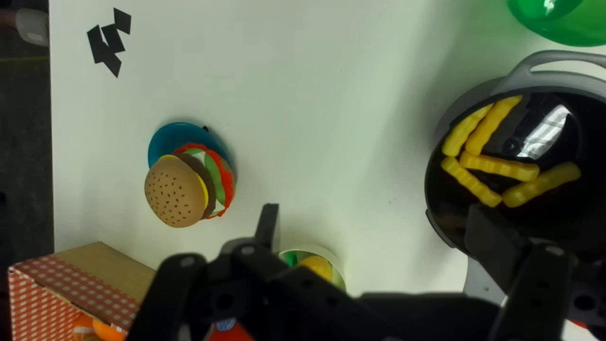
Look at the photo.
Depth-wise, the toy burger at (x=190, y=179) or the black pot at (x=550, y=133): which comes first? The black pot is nearer.
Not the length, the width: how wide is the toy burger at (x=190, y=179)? 0.078 metres or so.
